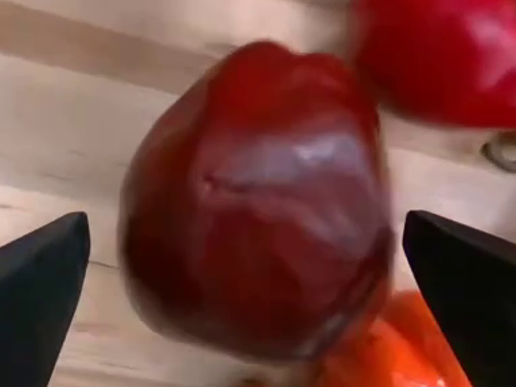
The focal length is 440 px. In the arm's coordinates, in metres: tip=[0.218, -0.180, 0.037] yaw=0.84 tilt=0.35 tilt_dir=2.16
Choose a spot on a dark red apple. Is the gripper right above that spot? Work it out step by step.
Dark red apple: at (255, 203)
Spot straight below the gripper: (256, 229)
Error right in the picture ≈ -0.004 m
Error up in the picture ≈ 0.009 m
Picture right, in the arm's axes = (cos(yaw), sin(yaw)) = (cos(0.84), sin(0.84)) = (0.667, 0.745)
Picture up, in the arm's axes = (-sin(yaw), cos(yaw)) = (-0.745, 0.667)
Move = error right · picture right + error up · picture up = -0.004 · (0.667, 0.745) + 0.009 · (-0.745, 0.667) = (-0.009, 0.003) m
Goal = tip + move = (0.218, -0.180) + (-0.009, 0.003) = (0.209, -0.177) m
Distance to move = √((-0.009)² + 0.003²) = 0.009 m
Lined up (within 0.02 m)? 0.009 < 0.02, so yes
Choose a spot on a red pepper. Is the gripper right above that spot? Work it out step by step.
Red pepper: at (454, 12)
Spot straight below the gripper: (256, 229)
Error right in the picture ≈ 0.053 m
Error up in the picture ≈ 0.056 m
Picture right, in the arm's axes = (cos(yaw), sin(yaw)) = (cos(0.84), sin(0.84)) = (0.667, 0.745)
Picture up, in the arm's axes = (-sin(yaw), cos(yaw)) = (-0.745, 0.667)
Move = error right · picture right + error up · picture up = 0.053 · (0.667, 0.745) + 0.056 · (-0.745, 0.667) = (-0.006, 0.077) m
Goal = tip + move = (0.218, -0.180) + (-0.006, 0.077) = (0.212, -0.103) m
Distance to move = √((-0.006)² + 0.077²) = 0.077 m
Lined up (within 0.02 m)? 0.077 ≥ 0.02, so no
